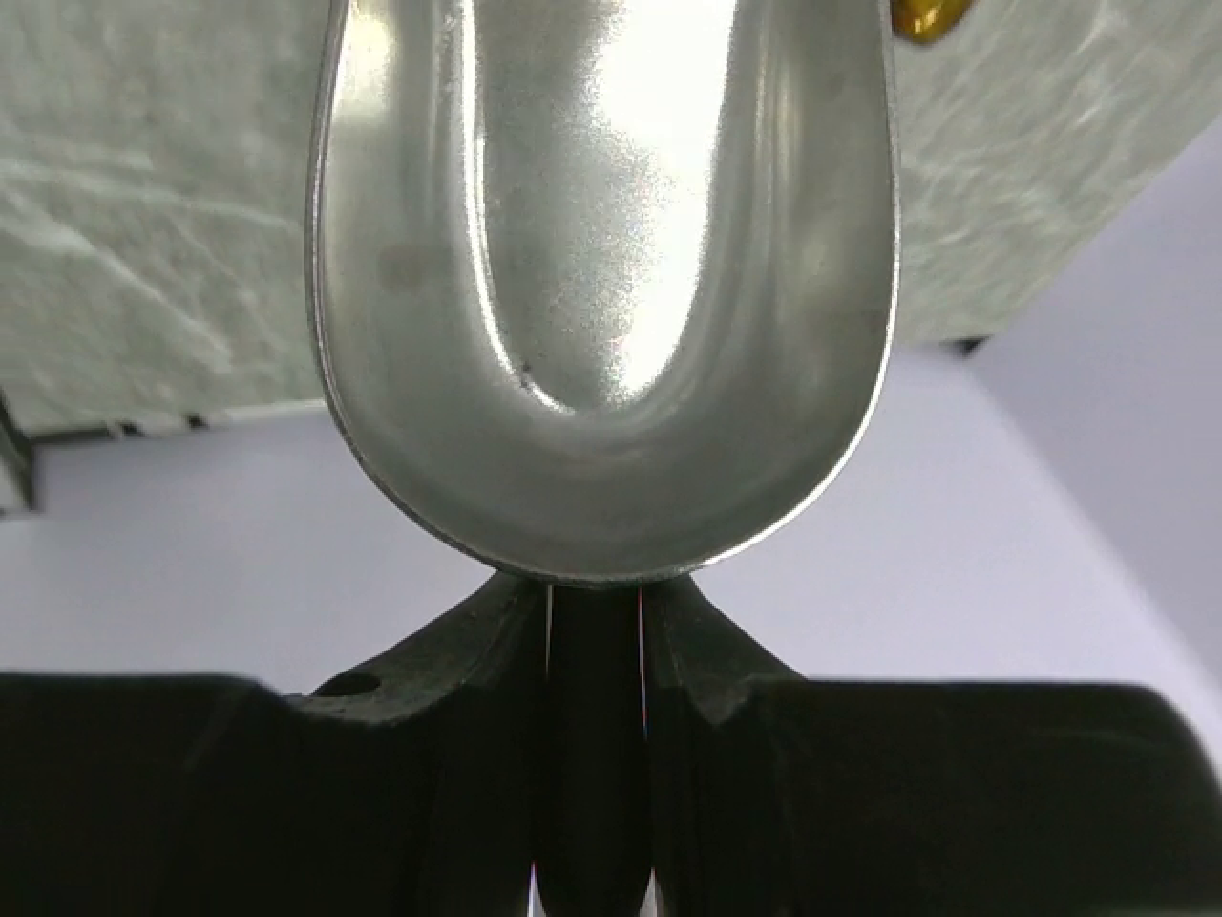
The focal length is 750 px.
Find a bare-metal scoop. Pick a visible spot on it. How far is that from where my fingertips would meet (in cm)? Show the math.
Where the fingertips would meet: at (598, 547), depth ≈ 14.9 cm
Bare-metal scoop: at (604, 237), depth ≈ 12.6 cm
Forward = object depth − fingertip depth = 12.6 − 14.9 = -2.3 cm
Right of the fingertips ≈ 0.2 cm
Down from the fingertips ≈ -5.5 cm
Distance = √(forward² + right² + down²) = √((-2.3)² + 0.2² + (-5.5)²) = 6.0 cm
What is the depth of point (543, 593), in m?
0.107
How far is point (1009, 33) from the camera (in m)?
0.366
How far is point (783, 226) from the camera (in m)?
0.122
